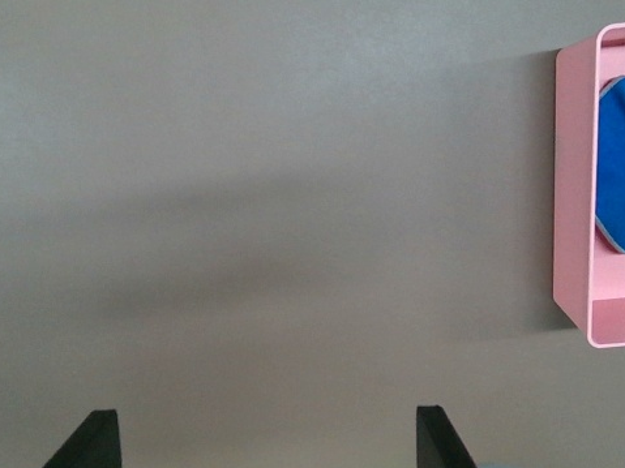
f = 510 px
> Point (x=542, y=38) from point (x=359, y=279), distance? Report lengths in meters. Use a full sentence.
From point (x=542, y=38) to point (x=359, y=279) it is 0.341 meters.
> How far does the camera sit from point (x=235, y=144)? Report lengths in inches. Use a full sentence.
From the viewpoint of this photo, point (x=235, y=144) is 23.0 inches away.
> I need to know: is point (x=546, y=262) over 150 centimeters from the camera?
no
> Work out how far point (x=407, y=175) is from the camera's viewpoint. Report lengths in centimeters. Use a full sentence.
Along the camera's viewing axis, point (x=407, y=175) is 59.2 centimeters out.
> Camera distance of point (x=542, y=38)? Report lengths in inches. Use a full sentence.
Point (x=542, y=38) lies at roughly 21.9 inches from the camera.
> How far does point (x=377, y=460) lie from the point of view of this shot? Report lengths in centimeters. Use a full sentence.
Point (x=377, y=460) is at a depth of 68.3 centimeters.
